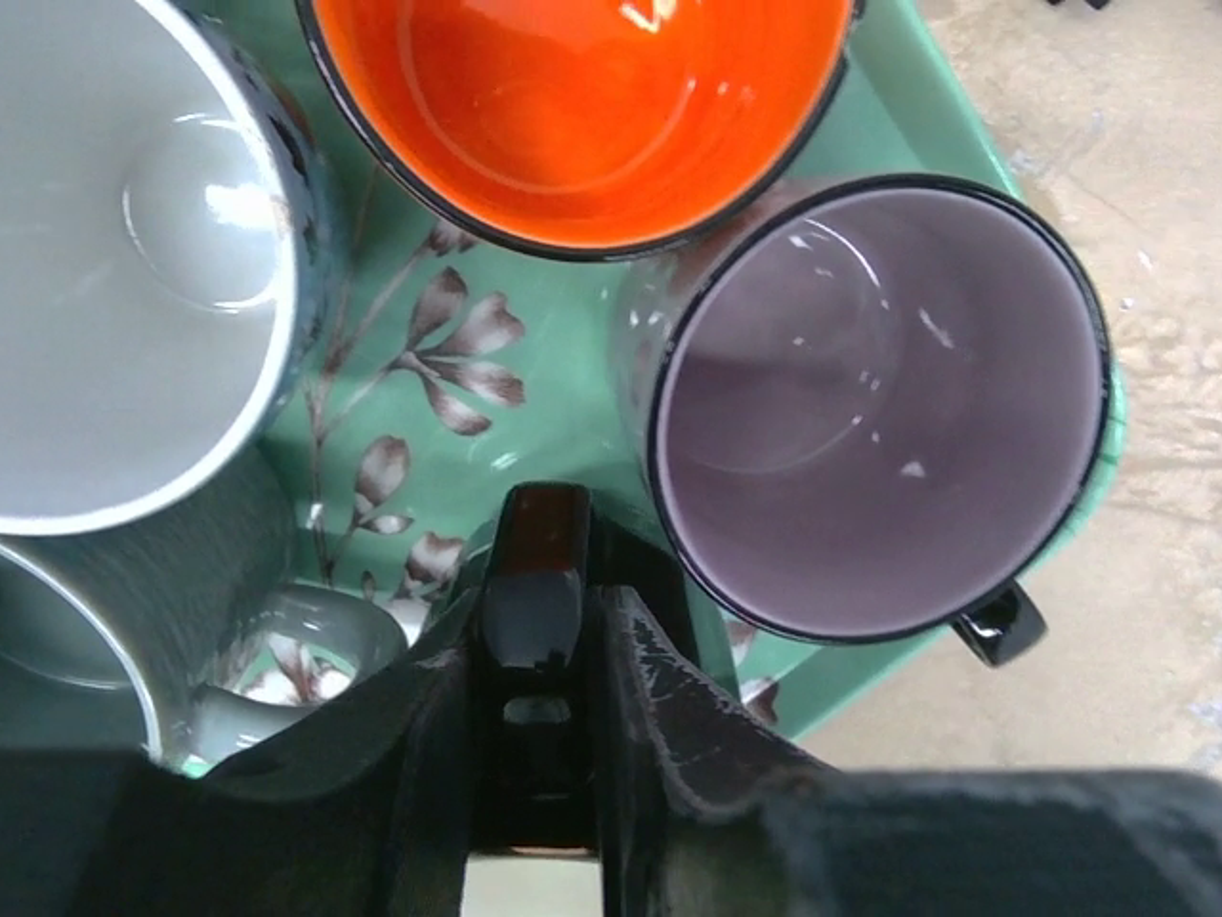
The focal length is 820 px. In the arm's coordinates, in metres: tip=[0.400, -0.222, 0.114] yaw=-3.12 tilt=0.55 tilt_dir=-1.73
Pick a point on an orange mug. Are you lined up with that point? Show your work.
Orange mug: pixel (587, 123)
Going straight down, the gripper lands at: (553, 605)
Offset right in the image ≈ 0.015 m
Offset up in the image ≈ 0.090 m
Image right, in the arm's axes = (cos(yaw), sin(yaw)) = (cos(-3.12), sin(-3.12)) = (-1.000, -0.022)
Image up, in the arm's axes = (-sin(yaw), cos(yaw)) = (0.022, -1.000)
Move = offset right * image right + offset up * image up = 0.015 * (-1.000, -0.022) + 0.090 * (0.022, -1.000) = (-0.013, -0.090) m
Target = tip + move = (0.400, -0.222) + (-0.013, -0.090) = (0.387, -0.312) m
Distance to move = sqrt((-0.013)^2 + (-0.090)^2) = 0.091 m
Lined up (within 0.02 m)? 0.091 >= 0.02, so no
